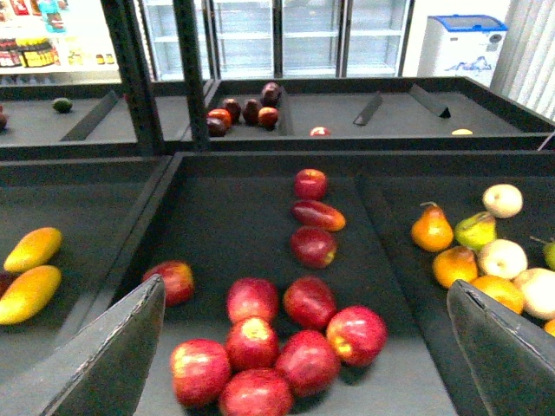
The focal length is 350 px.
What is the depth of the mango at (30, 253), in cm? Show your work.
Real size: about 11.4 cm
Edge pixels: (12, 272), (55, 229)
Size in the image = sqrt((55 - 12)^2 + (272 - 229)^2) = 61 px
Distance from the camera = focal length * real size / size in the image = 350 * 11.4 / 61 = 65.4 cm
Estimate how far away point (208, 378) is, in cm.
42.7
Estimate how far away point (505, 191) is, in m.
0.786
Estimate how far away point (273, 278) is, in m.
0.650
